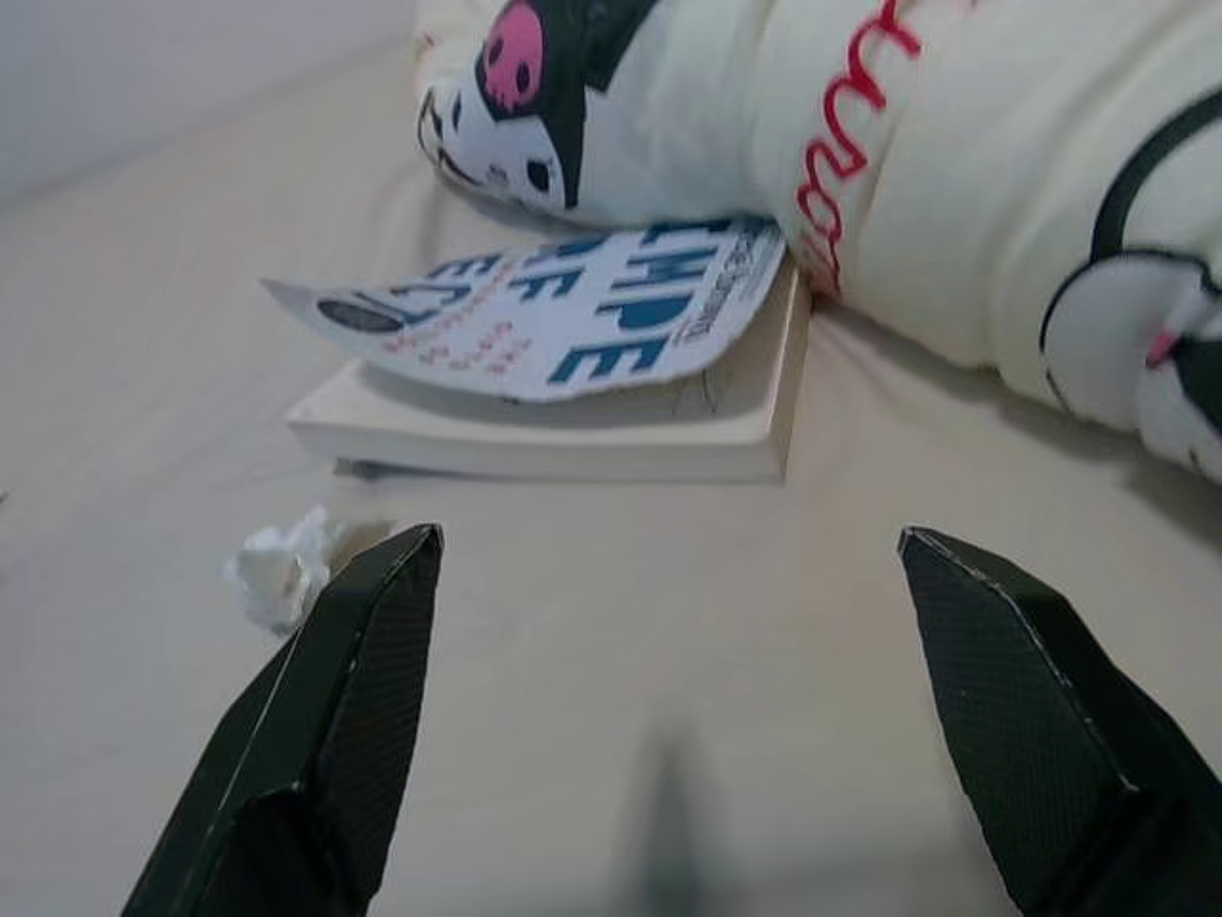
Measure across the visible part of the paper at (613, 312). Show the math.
Physical span ≈ 15.8 cm
Edges: (353, 351), (768, 289)
Apparent span = √((768 − 353)² + (351 − 289)²) = 420 px
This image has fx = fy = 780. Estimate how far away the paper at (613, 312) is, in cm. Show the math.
Depth = focal length × physical span ÷ apparent span = 780 × 15.8 ÷ 420 = 29.3 cm
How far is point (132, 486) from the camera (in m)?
0.409
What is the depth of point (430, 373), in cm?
29.4
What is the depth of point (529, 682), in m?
0.232
